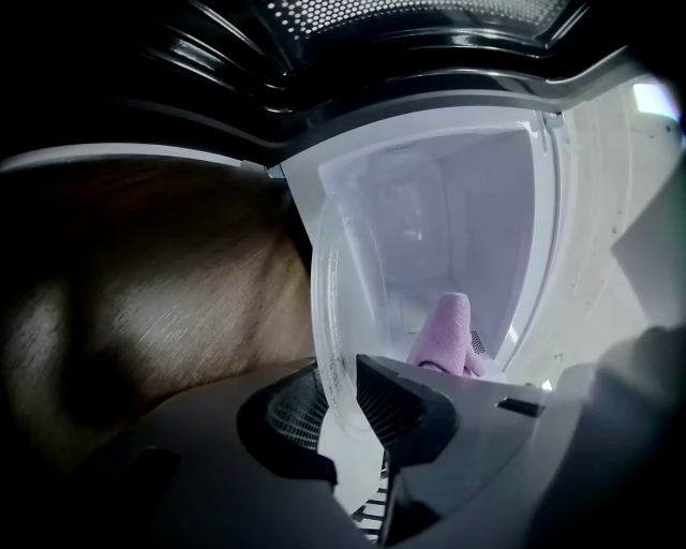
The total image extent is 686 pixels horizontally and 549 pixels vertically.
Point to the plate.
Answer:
(340, 311)

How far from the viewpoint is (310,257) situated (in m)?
0.181

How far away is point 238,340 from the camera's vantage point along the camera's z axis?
0.276 ft

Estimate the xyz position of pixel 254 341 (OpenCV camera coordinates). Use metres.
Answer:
(-0.057, 0.042, 0.095)

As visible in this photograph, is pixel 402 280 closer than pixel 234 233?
No

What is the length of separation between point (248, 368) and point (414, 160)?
39.8 centimetres

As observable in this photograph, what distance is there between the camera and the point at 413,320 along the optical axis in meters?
0.304

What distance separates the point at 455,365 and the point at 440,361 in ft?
0.051

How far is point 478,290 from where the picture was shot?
262 mm

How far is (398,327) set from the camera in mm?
302

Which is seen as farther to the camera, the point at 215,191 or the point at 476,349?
the point at 476,349

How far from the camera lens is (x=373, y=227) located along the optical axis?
15.27 inches

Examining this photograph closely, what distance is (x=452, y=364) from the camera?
125mm

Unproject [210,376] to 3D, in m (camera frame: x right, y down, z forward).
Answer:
(-0.067, 0.051, 0.062)

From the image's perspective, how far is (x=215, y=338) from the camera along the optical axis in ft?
0.233

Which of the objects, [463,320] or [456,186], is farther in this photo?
[456,186]

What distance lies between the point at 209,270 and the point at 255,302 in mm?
38

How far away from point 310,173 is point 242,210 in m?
0.060
